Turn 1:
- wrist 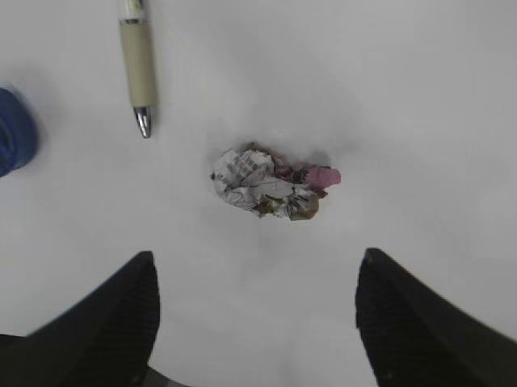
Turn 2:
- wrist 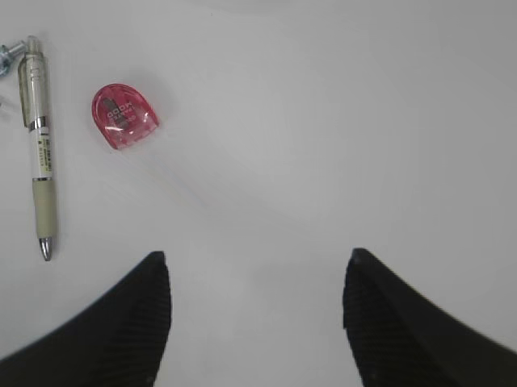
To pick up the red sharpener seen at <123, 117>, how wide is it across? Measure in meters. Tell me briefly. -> Maybe 0.037 metres.
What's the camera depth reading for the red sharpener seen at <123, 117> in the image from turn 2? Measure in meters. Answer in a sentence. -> It's about 0.271 metres away.
